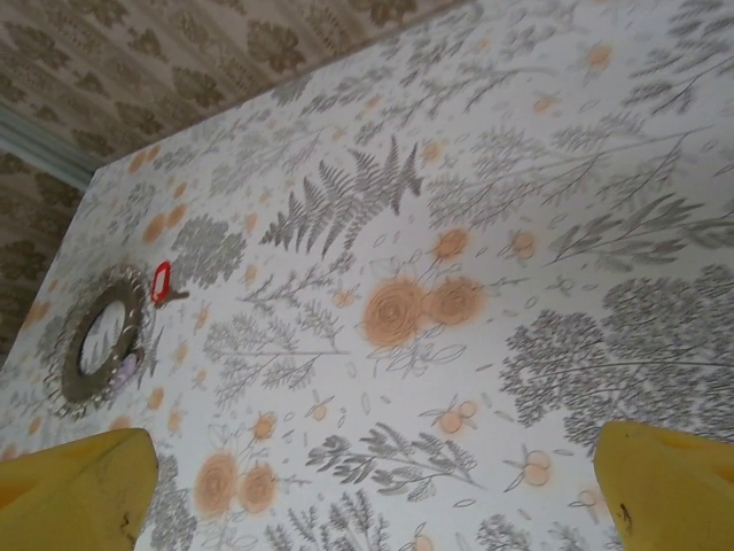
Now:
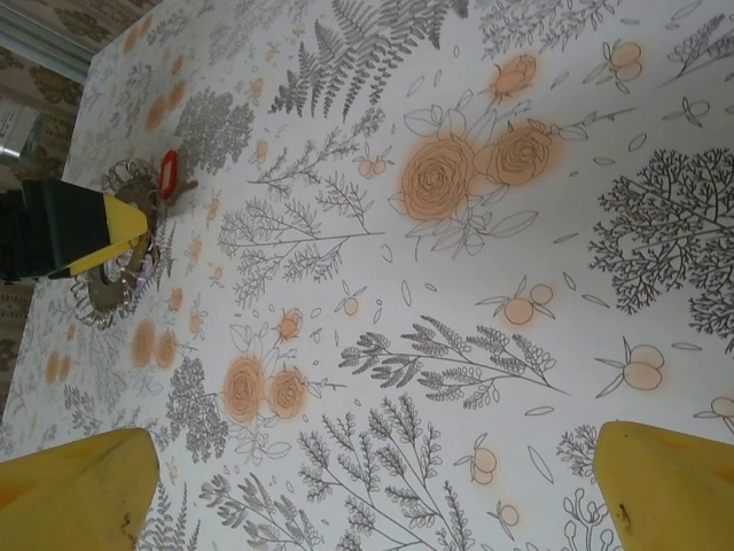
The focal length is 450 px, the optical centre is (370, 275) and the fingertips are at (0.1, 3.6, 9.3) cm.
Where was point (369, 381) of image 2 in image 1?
[331, 478]
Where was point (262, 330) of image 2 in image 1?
[238, 430]
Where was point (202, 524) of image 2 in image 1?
out of view
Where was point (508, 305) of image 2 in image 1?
[443, 417]
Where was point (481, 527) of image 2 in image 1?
out of view
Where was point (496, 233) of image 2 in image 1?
[435, 360]
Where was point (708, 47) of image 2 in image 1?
[572, 244]
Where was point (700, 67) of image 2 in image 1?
[567, 256]
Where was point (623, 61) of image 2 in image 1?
[522, 245]
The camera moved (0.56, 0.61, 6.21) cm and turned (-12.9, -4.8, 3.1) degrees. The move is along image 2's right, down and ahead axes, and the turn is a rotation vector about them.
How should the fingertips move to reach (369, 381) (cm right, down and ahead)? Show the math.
In image 1: (331, 478)
Lens distortion: small, but there's too little parallax to triangulate reliably
Estimated depth: about 21.8 cm
Right of the camera = (x - centre x) * depth / focal length = (369 - 370) * 21.8 / 450 = 0.0 cm
Down from the camera = (y - centre y) * depth / focal length = (381 - 275) * 21.8 / 450 = 5.1 cm
Offset = (right, down, depth) - fingertips = (0.0, 5.1, 21.8) - (0.1, 3.6, 9.3) = (-0.1, 1.5, 12.5) cm
If I closed now, would that point be between the fingertips? no
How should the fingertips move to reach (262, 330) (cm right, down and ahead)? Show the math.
In image 1: (238, 430)
Lens distortion: small
With the camera's turn undone = (238, 430) rotated by (12.9, 4.8, -3.1) degrees = (289, 327)
Disparity in x = 289 - 262 = 27 px
Pixels from centre = 289 - 370 = -81 px
Depth = (focal length * move right - pixels from centre * move ahead) / disparity = (450 * 0.56 - (-81) * 6.21) / 27 = (252 - (-503.01)) / 27 = 755.01 / 27 = 28.0 cm
Right of the camera = (x - centre x) * depth / focal length = (262 - 370) * 28.0 / 450 = -6.7 cm
Down from the camera = (y - centre y) * depth / focal length = (330 - 275) * 28.0 / 450 = 3.4 cm
Offset = (right, down, depth) - fingertips = (-6.7, 3.4, 28.0) - (0.1, 3.6, 9.3) = (-6.8, -0.2, 18.7) cm
If I closed now, would that point be between the fingertips? no
